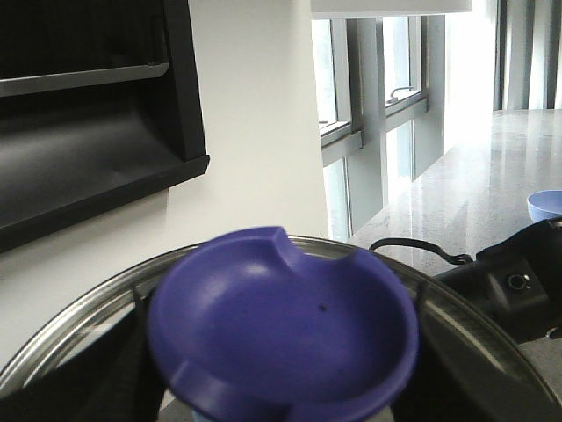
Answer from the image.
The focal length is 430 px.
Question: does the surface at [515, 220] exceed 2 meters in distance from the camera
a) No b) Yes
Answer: a

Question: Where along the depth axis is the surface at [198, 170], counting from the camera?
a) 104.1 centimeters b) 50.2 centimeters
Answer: b

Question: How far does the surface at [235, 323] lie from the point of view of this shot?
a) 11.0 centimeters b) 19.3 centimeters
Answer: a

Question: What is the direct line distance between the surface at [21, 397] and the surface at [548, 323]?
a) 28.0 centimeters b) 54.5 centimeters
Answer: a

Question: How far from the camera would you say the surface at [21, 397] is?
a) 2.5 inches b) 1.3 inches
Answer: a

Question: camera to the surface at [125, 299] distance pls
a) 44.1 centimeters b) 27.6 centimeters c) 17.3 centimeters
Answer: c

